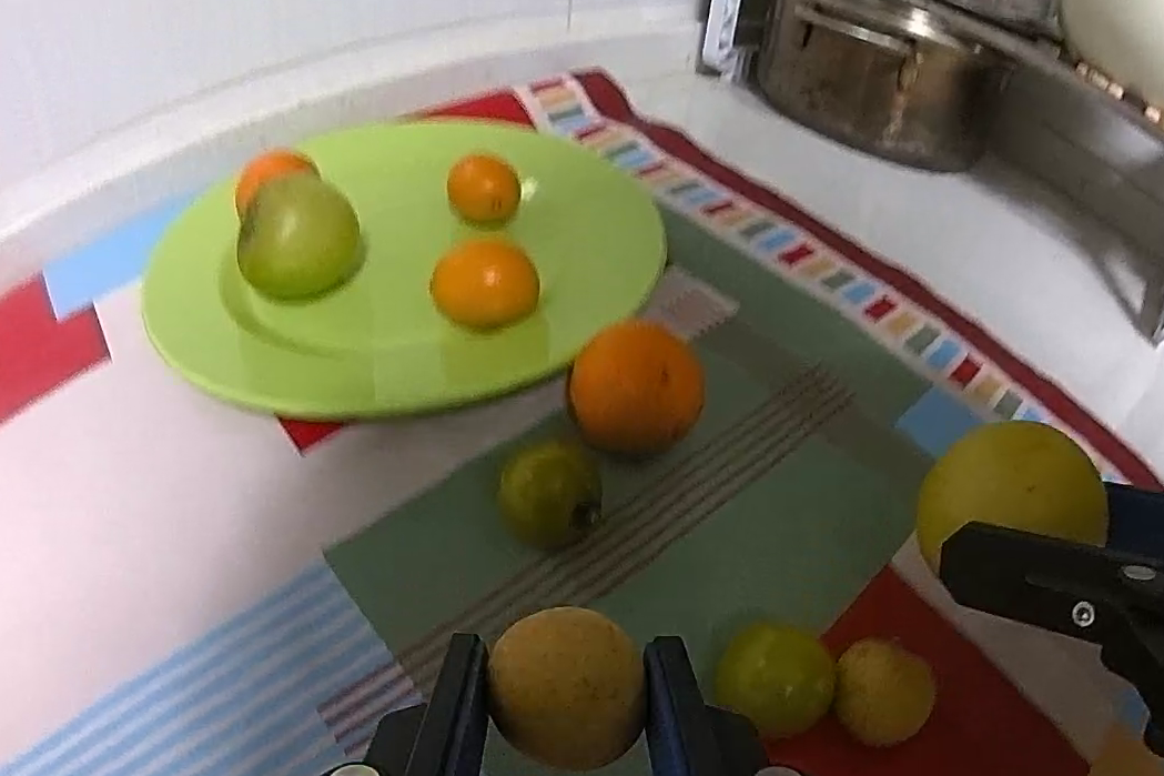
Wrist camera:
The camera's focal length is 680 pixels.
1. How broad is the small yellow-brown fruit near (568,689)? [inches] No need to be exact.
About 1 in across.
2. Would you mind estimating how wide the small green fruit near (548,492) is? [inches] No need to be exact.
Just about 1 in.
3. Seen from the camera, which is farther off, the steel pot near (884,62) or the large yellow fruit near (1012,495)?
That's the steel pot.
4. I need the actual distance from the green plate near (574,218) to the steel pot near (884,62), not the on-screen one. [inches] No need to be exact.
Just about 10 in.
